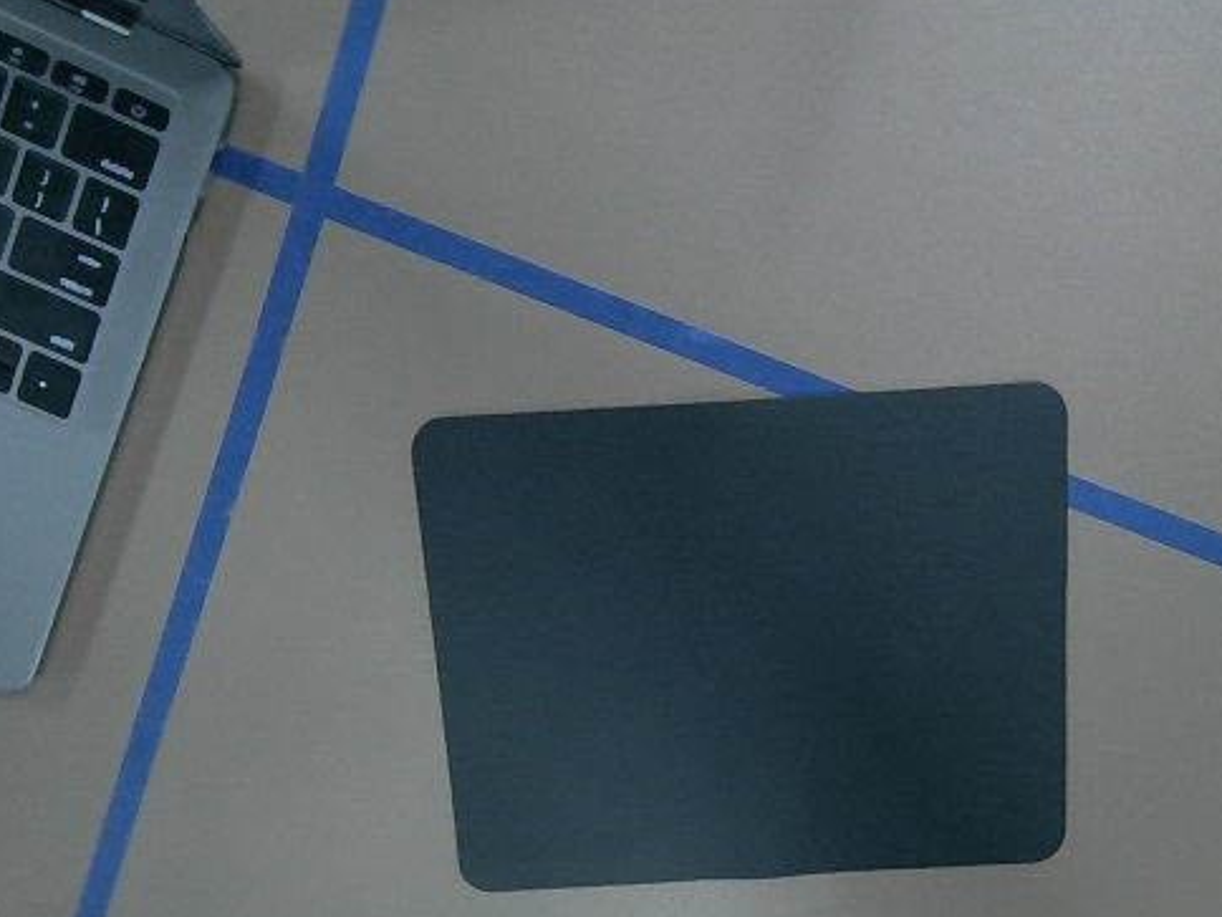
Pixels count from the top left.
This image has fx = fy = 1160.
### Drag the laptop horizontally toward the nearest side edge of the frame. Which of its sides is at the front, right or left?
left

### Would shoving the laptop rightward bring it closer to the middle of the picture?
yes

